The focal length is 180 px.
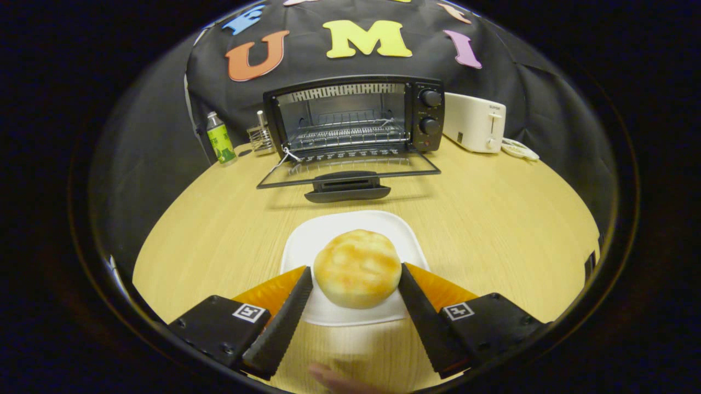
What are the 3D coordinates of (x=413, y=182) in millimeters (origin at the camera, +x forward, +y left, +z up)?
(274, -94, 40)

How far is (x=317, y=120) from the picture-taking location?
47.1cm

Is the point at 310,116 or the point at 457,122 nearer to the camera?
the point at 457,122

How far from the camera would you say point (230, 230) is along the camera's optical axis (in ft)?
0.710

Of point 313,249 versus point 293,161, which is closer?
point 313,249

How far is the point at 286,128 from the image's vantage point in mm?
307

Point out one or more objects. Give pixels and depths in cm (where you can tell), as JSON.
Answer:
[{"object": "small white dish", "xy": [520, 149]}, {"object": "green-labelled bottle", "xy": [220, 138], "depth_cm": 37.2}, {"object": "pale wooden table", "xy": [493, 219], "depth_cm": 19.0}, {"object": "small wire holder", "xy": [261, 137]}, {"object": "white toaster", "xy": [475, 121], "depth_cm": 29.1}, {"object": "white square plate", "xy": [323, 235], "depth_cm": 19.5}]

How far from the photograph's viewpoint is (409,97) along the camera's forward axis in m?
0.254

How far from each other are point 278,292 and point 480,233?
0.217m

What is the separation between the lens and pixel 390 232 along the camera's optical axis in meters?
0.192

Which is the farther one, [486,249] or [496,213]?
[496,213]

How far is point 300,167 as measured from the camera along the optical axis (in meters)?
0.348

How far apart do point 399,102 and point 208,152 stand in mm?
897

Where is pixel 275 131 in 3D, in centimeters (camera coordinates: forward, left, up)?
(28.7, 14.8, 15.7)

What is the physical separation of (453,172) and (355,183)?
20.0cm

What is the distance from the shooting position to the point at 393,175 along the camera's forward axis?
21.2cm

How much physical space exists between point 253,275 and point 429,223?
0.211 m

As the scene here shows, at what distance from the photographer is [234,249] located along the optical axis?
0.615ft
